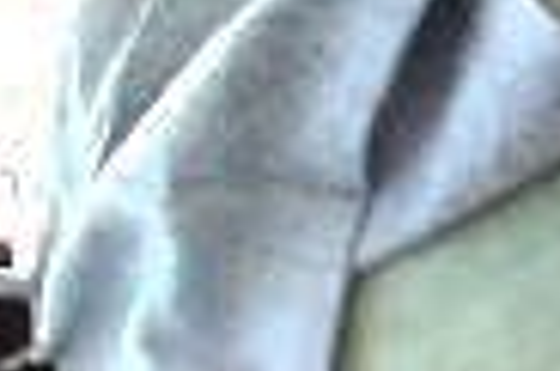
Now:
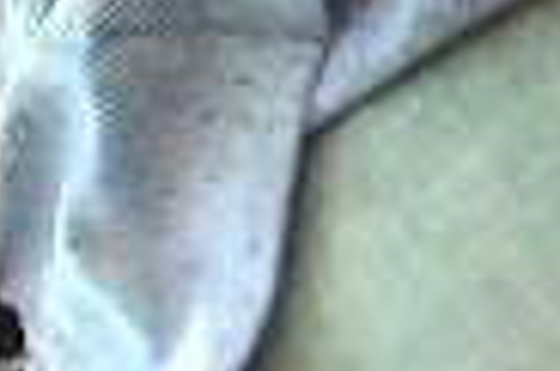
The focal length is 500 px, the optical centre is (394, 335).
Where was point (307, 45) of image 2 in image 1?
[351, 205]
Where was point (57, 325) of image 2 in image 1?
out of view
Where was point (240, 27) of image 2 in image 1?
[295, 183]
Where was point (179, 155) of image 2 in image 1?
[242, 282]
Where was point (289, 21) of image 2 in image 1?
[336, 184]
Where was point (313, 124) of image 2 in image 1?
[356, 271]
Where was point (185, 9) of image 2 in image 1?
[247, 163]
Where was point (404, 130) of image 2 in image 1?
[430, 283]
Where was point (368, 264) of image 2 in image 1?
out of view
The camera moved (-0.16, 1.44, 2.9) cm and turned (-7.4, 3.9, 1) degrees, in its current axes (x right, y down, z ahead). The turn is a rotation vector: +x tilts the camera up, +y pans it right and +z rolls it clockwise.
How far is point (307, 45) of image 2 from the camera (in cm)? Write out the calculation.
In image 1: (351, 205)
Lens distortion: too large to triangulate
Depth by eye ~ 11.1 cm
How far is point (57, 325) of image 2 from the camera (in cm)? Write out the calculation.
In image 1: out of view, so can't triangulate
Depth by eye ~ 18.0 cm
